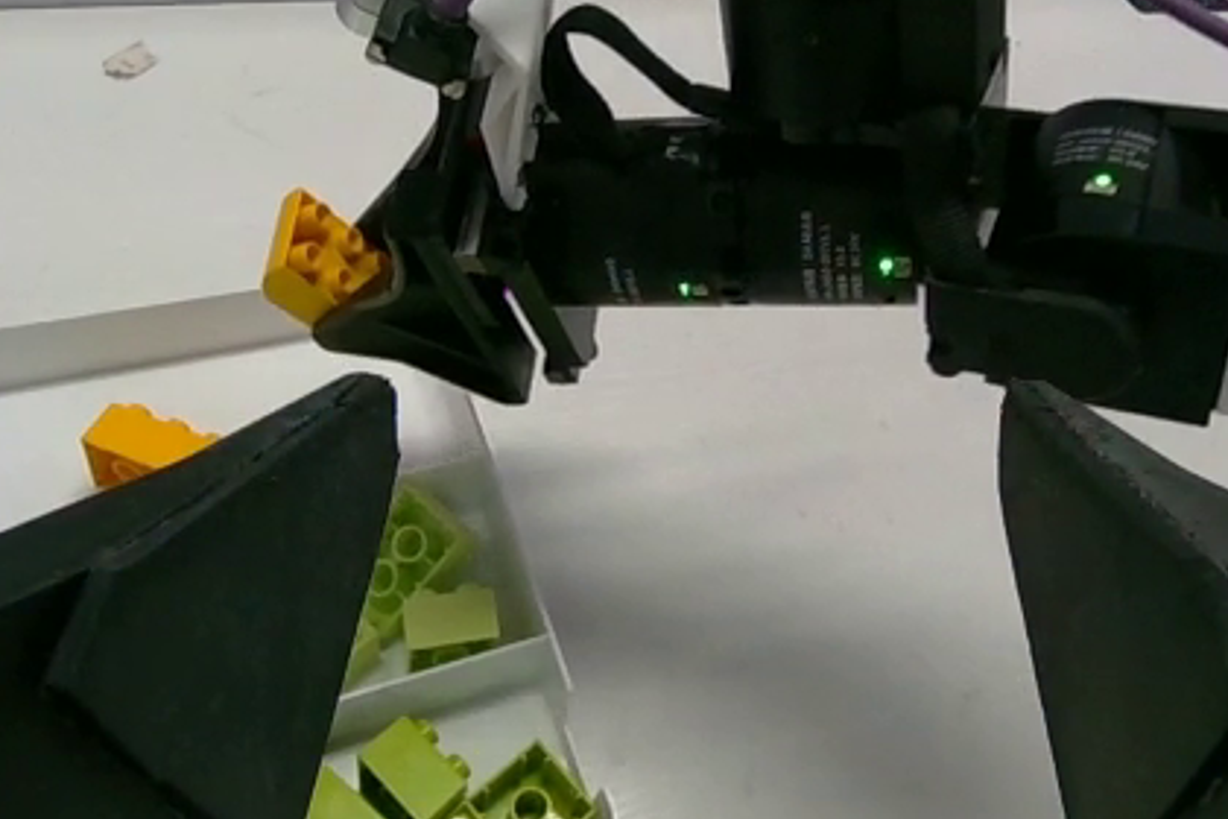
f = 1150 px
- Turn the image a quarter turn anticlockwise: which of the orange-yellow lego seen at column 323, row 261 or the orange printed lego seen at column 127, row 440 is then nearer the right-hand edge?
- The orange printed lego.
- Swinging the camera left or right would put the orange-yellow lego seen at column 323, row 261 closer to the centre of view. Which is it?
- Left.
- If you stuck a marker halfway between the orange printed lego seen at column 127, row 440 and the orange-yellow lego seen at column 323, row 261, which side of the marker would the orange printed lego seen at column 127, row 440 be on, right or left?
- Left.
